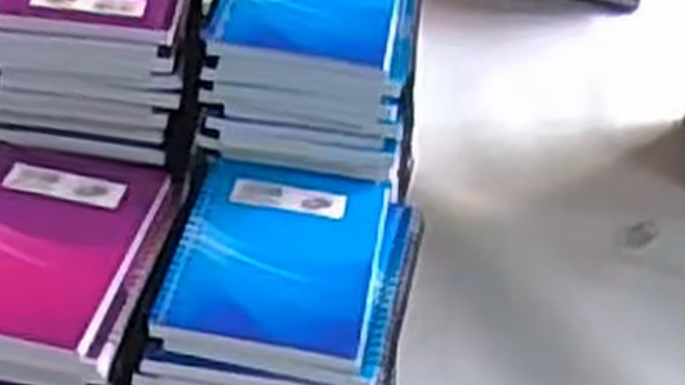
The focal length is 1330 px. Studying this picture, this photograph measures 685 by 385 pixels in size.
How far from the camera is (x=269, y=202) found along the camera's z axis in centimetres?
58.9

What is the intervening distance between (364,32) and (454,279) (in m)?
0.176

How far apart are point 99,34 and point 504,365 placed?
27.0 cm

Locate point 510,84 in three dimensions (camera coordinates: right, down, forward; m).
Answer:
(0.124, -0.080, 0.988)

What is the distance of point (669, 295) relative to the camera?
77.0 centimetres

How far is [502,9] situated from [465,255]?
1.378 ft

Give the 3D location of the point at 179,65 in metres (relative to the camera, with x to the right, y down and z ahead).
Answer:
(-0.074, -0.057, 0.599)

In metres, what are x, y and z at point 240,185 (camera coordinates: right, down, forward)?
(-0.045, -0.003, 0.593)

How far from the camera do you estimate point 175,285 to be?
0.523m

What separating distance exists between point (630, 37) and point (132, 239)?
652 millimetres

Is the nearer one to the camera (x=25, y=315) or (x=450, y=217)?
(x=25, y=315)

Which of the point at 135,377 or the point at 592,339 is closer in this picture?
the point at 135,377

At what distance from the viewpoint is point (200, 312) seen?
514mm

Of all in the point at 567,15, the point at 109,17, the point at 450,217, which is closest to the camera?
the point at 109,17

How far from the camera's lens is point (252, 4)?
2.063ft

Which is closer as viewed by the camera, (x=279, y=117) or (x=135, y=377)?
(x=135, y=377)

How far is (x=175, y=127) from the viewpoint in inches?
24.06

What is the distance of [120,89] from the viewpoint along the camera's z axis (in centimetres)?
59.7

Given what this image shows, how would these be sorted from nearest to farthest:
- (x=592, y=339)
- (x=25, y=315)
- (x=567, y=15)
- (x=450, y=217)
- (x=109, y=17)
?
(x=25, y=315)
(x=109, y=17)
(x=592, y=339)
(x=450, y=217)
(x=567, y=15)

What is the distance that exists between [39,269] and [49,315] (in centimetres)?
2.7

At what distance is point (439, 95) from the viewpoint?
94.8 centimetres

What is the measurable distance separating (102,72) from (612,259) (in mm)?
341

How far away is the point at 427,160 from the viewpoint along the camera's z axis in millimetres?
842
